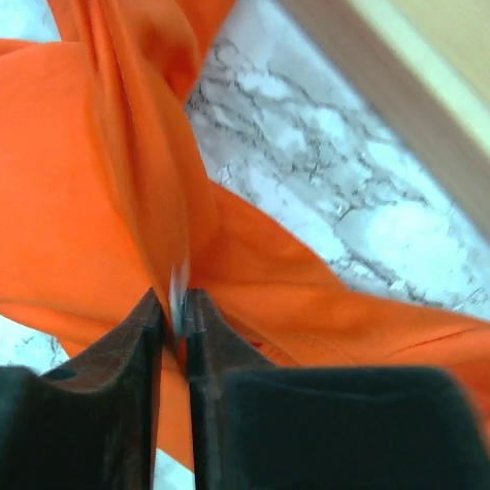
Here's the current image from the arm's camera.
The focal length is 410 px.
required lateral move for the cloth at (x=46, y=164) ... left
the cloth at (x=46, y=164) ahead of fingertips along the tool axis ... 87 millimetres
